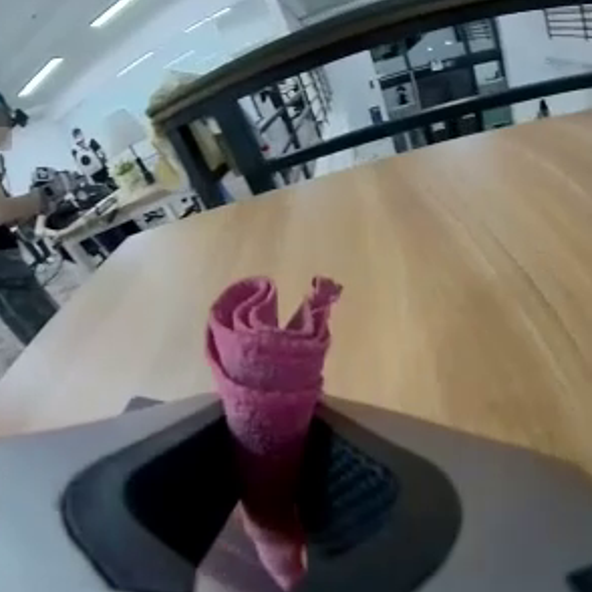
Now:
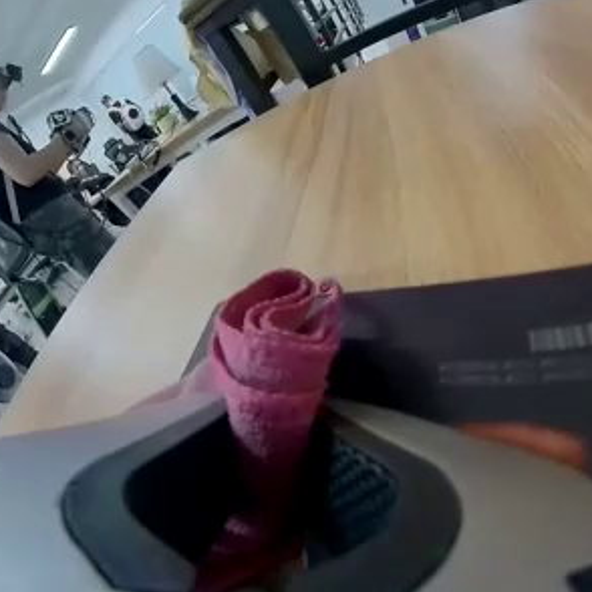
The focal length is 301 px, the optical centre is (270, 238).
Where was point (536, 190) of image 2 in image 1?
[338, 357]
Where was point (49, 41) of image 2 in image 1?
[34, 65]
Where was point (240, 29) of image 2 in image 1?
[198, 126]
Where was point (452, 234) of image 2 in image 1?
hidden
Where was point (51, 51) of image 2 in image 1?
[34, 75]
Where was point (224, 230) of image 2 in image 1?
[146, 331]
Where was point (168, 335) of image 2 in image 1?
[93, 410]
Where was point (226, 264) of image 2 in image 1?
[142, 363]
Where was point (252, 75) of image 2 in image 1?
[203, 169]
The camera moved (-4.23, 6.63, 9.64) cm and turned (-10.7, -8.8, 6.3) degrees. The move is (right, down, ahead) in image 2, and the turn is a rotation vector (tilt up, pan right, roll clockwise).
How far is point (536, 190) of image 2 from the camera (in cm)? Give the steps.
In image 1: (338, 357)
Lens distortion: too large to triangulate
Depth by eye ≈ 12.4 cm
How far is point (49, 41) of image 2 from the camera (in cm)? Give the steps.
In image 1: (34, 65)
Lens distortion: too large to triangulate
Depth by eye ≈ 384.7 cm
